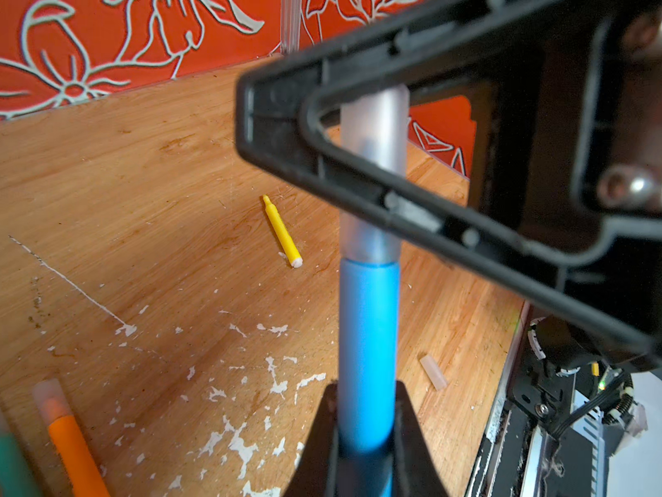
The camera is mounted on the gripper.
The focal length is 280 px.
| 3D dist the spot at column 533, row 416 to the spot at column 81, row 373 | 462 millimeters. |
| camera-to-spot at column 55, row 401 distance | 257 millimeters. |
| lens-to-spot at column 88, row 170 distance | 404 millimeters. |
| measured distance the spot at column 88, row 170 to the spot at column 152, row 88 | 206 millimeters. |
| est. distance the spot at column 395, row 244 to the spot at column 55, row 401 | 327 millimeters. |
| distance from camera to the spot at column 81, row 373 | 277 millimeters. |
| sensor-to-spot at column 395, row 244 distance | 65 millimeters. |
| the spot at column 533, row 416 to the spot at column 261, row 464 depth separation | 48 millimeters. |
